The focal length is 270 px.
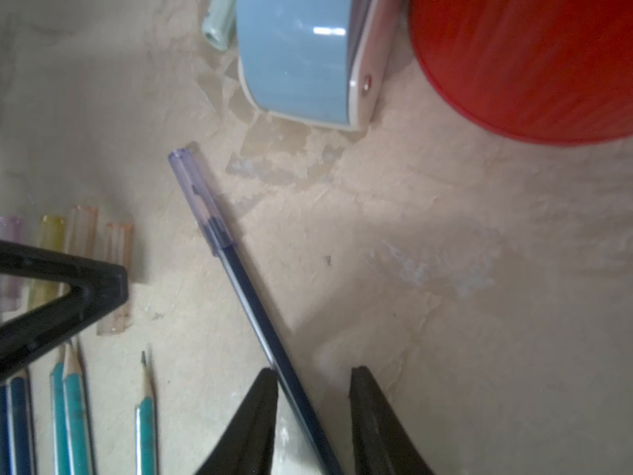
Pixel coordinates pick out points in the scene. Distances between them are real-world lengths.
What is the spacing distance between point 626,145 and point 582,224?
2.8 cm

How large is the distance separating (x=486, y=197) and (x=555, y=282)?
34 millimetres

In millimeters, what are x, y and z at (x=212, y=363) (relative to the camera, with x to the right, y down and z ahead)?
(-45, 50, 115)

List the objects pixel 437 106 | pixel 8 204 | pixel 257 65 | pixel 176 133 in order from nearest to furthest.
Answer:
pixel 257 65
pixel 437 106
pixel 176 133
pixel 8 204

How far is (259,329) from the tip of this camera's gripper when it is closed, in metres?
0.030

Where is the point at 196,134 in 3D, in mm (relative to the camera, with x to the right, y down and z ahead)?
(-57, -45, 125)

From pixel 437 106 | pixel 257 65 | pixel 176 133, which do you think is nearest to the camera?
pixel 257 65

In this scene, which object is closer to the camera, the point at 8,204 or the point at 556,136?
the point at 556,136

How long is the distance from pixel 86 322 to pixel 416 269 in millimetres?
131

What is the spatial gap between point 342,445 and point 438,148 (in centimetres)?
11.0

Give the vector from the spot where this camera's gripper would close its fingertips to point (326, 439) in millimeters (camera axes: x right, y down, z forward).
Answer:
(4, 21, 6)

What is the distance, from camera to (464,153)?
99mm

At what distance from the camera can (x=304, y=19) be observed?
68 mm

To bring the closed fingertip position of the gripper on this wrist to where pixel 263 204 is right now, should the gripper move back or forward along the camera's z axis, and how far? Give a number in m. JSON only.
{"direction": "forward", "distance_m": 0.020}

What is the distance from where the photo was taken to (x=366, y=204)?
0.105 metres

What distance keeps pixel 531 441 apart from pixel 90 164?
219 millimetres

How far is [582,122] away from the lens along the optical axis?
3.12 inches

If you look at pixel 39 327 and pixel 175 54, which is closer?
pixel 39 327

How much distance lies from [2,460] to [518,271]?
9.59 inches

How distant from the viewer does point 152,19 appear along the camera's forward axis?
0.449ft

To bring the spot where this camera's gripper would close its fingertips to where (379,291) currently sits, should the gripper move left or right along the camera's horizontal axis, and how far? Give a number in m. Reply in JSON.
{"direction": "right", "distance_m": 0.024}

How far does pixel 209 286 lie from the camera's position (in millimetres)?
118

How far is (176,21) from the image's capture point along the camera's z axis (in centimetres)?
13.3

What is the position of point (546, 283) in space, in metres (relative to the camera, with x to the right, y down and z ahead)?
(0.077, 0.014, 0.091)

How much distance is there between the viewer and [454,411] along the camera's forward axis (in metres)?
0.094

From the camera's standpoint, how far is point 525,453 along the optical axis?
8.8 centimetres

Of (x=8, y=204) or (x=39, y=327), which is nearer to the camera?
(x=39, y=327)
